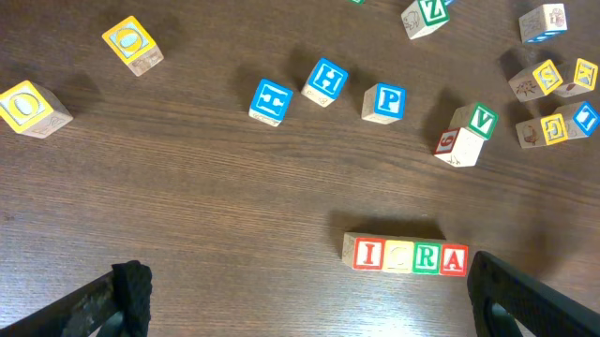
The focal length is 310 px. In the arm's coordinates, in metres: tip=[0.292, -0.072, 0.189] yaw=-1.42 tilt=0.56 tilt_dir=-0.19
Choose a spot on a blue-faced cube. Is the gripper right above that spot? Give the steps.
Blue-faced cube: pixel (272, 99)
Going straight down, the gripper lands at: (255, 218)
Gap right in the picture ≈ 0.010 m
Gap up in the picture ≈ 0.107 m
Picture right, in the arm's axes = (cos(yaw), sin(yaw)) = (cos(-1.42), sin(-1.42)) = (0.150, -0.989)
Picture up, in the arm's axes = (-sin(yaw), cos(yaw)) = (0.989, 0.150)
Move = gap right × picture right + gap up × picture up = 0.010 × (0.150, -0.989) + 0.107 × (0.989, 0.150) = (0.107, 0.006) m
Goal = tip + move = (0.292, -0.072) + (0.107, 0.006) = (0.399, -0.066) m
Distance to move = √(0.107² + 0.006²) = 0.107 m
Lined up (within 0.02 m)? 0.107 ≥ 0.02, so no
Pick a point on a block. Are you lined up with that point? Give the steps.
Block: pixel (129, 41)
Going straight down, the gripper lands at: (255, 218)
Gap right in the picture ≈ -0.107 m
Gap up in the picture ≈ 0.147 m
Picture right, in the arm's axes = (cos(yaw), sin(yaw)) = (cos(-1.42), sin(-1.42)) = (0.150, -0.989)
Picture up, in the arm's axes = (-sin(yaw), cos(yaw)) = (0.989, 0.150)
Move = gap right × picture right + gap up × picture up = -0.107 × (0.150, -0.989) + 0.147 × (0.989, 0.150) = (0.129, 0.128) m
Goal = tip + move = (0.292, -0.072) + (0.129, 0.128) = (0.421, 0.056) m
Distance to move = √(0.129² + 0.128²) = 0.182 m
Lined up (within 0.02 m)? 0.182 ≥ 0.02, so no
